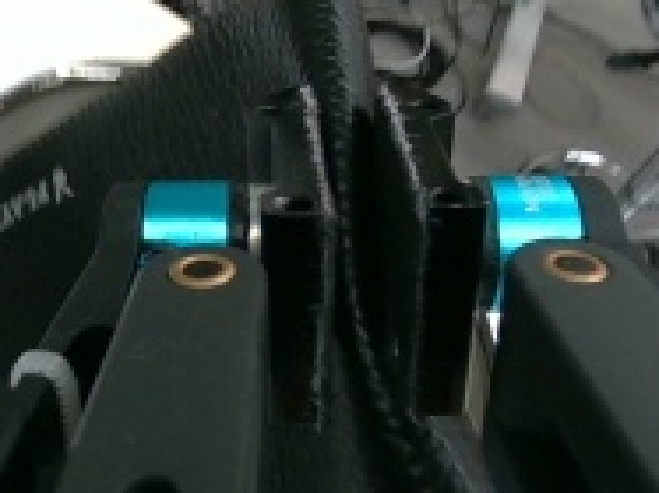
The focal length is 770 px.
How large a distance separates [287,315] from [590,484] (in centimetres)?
4.0

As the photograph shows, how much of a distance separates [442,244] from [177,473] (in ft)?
0.154

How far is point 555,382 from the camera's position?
68 millimetres

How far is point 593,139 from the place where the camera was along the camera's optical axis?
1551 mm

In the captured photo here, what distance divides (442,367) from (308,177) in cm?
2.9

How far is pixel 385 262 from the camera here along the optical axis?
0.345ft

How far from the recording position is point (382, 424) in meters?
0.105

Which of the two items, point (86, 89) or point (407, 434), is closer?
point (407, 434)

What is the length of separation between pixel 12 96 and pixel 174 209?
0.082 meters

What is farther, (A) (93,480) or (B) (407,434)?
(B) (407,434)

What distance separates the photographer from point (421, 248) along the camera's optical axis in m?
0.091

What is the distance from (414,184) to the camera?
0.308 ft

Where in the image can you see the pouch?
(65, 213)

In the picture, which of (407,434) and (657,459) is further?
(407,434)

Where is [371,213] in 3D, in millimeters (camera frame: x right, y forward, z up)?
(6, 109, 5)

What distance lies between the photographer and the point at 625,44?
1.821 metres

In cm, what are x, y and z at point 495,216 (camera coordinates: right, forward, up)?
(1.9, 9.1, 0.4)

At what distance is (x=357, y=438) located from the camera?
10.6cm
